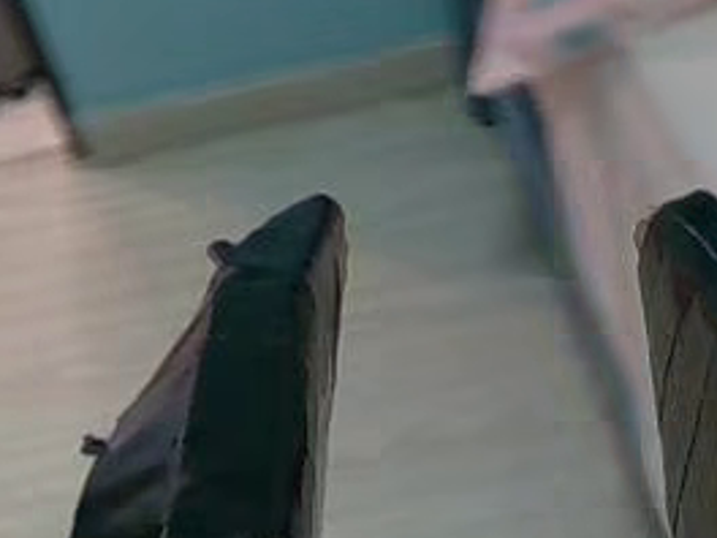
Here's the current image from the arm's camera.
Input: In this image, which is closer: the spot at (688, 229) or the spot at (175, 536)?
Output: The spot at (175, 536).
Input: In this image, which is closer: the spot at (267, 482) or the spot at (639, 528)?
Output: The spot at (267, 482).
Input: In this image, which is closer: the spot at (42, 50) or the spot at (623, 167)?
Output: The spot at (623, 167).
Input: please estimate depth for the spot at (587, 438)
(in centimeters) No need to be exact.
Output: 92 centimetres.
Input: How distant is the spot at (267, 482) from the spot at (587, 438) (centimeters)? No need to be exact.
Output: 88 centimetres.
